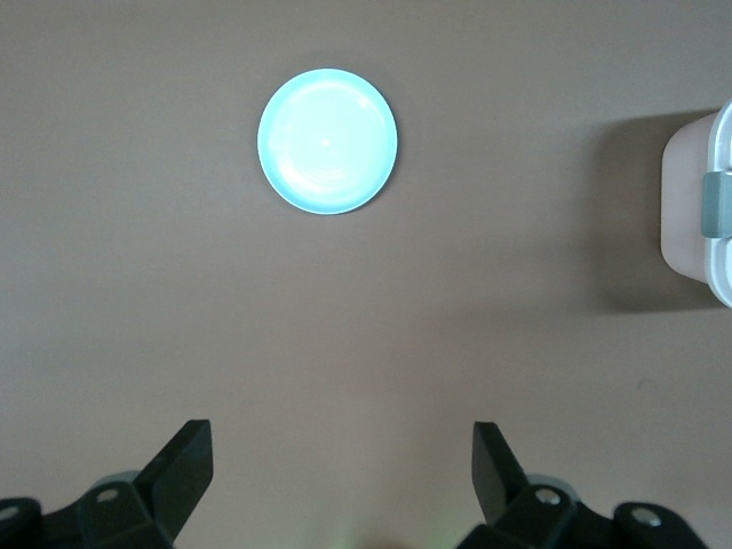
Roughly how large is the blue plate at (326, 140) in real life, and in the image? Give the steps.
Actual size ≈ 18.7 cm
Edge pixels: (295, 205), (359, 76)
Size in pixels = sqrt((359 - 295)^2 + (205 - 76)^2) = 144 px
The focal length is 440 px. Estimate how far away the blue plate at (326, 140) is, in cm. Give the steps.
Depth = focal length * actual size / size in pixels = 440 * 18.7 / 144 = 57.1 cm
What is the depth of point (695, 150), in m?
0.475
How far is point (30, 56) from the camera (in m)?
0.612
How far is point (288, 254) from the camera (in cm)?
63.0
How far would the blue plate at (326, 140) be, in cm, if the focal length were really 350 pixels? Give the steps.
Depth = focal length * actual size / size in pixels = 350 * 18.7 / 144 = 45.5 cm
